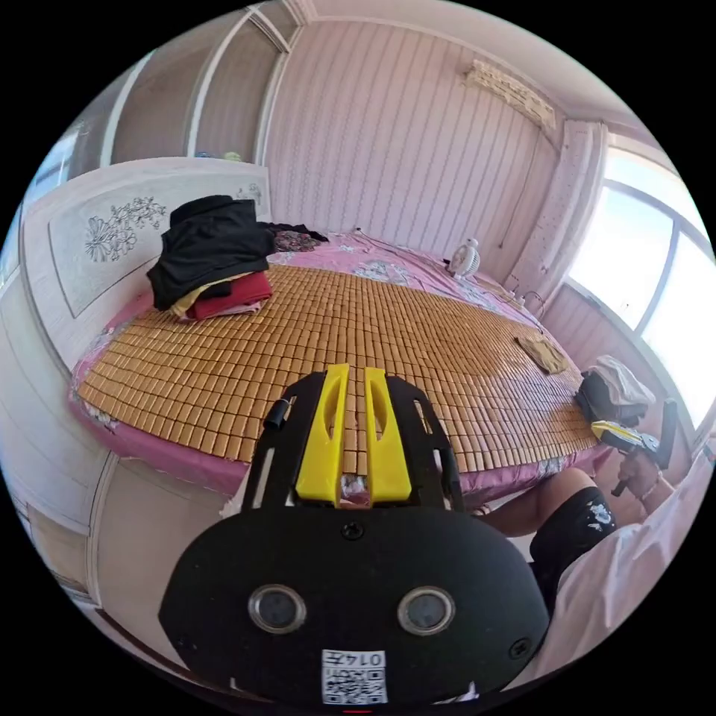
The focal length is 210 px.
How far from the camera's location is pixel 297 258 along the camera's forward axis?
116.4cm

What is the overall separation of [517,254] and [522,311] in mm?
1291

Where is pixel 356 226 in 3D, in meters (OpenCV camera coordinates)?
(-0.037, -1.546, 2.023)

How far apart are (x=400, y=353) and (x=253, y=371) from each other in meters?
0.446

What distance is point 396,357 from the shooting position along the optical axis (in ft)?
2.134

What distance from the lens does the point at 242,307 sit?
2.072 ft

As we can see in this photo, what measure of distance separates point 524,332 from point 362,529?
1.582 meters

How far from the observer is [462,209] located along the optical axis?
5.951ft

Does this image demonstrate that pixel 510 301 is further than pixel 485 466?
Yes

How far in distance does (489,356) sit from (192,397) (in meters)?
1.032

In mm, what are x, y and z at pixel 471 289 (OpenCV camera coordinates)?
(907, -628, 1500)

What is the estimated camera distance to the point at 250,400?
432 mm

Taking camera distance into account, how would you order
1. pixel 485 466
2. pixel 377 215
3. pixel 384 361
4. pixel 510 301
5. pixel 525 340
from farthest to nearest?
pixel 377 215 > pixel 510 301 > pixel 525 340 > pixel 384 361 > pixel 485 466

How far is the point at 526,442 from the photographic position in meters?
0.497

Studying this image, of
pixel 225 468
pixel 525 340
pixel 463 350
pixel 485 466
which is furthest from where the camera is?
pixel 525 340

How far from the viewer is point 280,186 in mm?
1652

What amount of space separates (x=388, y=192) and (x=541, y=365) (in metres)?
2.134

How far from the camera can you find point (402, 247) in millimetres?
1977

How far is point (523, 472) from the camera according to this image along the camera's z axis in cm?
45.7

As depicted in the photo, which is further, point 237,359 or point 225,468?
point 237,359

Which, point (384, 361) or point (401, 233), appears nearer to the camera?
point (384, 361)

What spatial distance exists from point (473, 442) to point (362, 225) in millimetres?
2351

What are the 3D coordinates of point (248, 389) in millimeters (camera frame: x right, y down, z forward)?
(-262, 55, 452)
